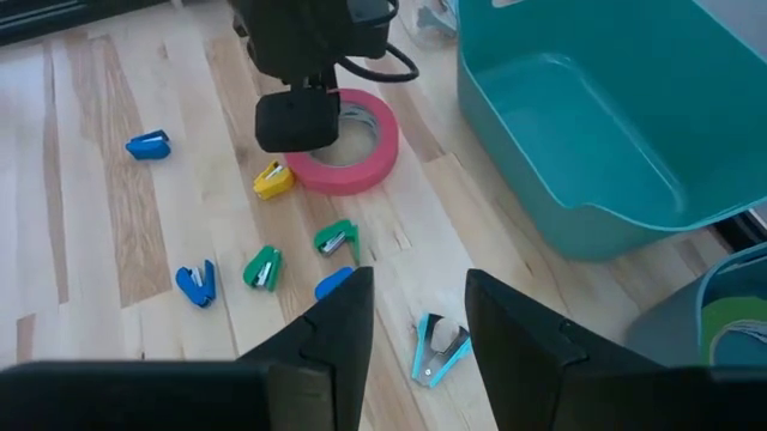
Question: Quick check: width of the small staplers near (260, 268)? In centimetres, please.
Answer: 2.8 cm

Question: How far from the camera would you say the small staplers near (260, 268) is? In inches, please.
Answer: 13.5 in

